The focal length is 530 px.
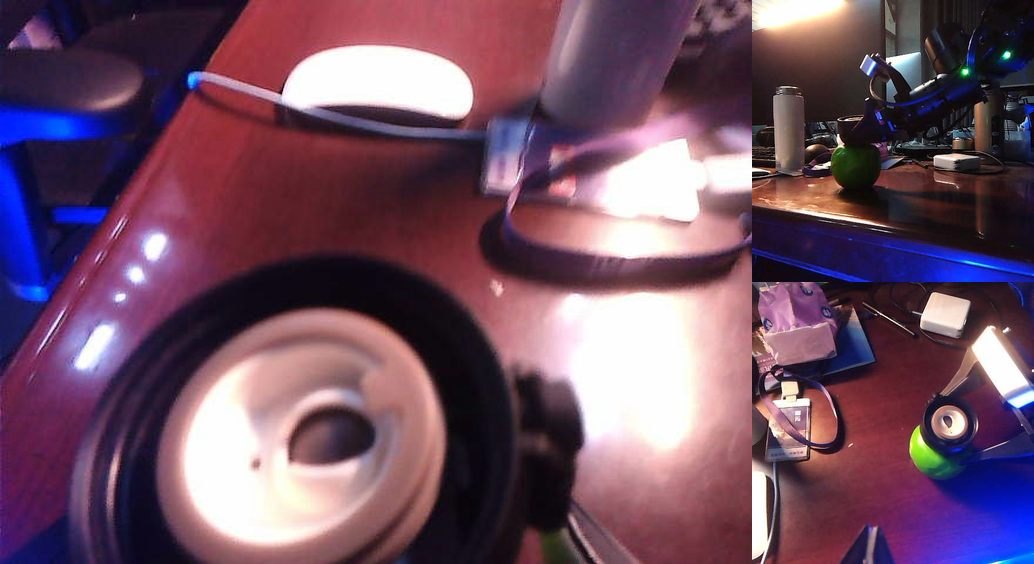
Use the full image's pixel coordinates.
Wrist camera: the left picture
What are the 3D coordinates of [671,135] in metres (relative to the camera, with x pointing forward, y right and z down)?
(0.292, 0.157, -0.079)

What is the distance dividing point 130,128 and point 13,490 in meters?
0.368

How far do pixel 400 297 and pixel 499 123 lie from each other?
24.6 centimetres

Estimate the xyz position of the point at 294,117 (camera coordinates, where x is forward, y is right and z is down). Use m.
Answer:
(0.318, -0.052, -0.097)

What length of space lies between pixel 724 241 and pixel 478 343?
23.3cm

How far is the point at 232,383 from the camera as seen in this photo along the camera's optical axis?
3.22 inches

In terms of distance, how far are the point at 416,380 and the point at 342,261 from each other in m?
0.024

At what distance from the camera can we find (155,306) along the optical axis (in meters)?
0.225

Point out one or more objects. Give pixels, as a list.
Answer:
- black thermos bottle cap [479, 470]

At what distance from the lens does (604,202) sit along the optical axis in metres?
0.268

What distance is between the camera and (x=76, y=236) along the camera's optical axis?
66.4cm

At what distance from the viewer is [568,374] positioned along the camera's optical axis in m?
0.207

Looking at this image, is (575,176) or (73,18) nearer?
(575,176)

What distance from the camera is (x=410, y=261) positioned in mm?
244

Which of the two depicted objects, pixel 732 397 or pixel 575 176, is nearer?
pixel 732 397

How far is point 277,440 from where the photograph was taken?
7.9 centimetres

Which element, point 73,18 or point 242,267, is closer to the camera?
point 242,267

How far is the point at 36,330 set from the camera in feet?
0.707
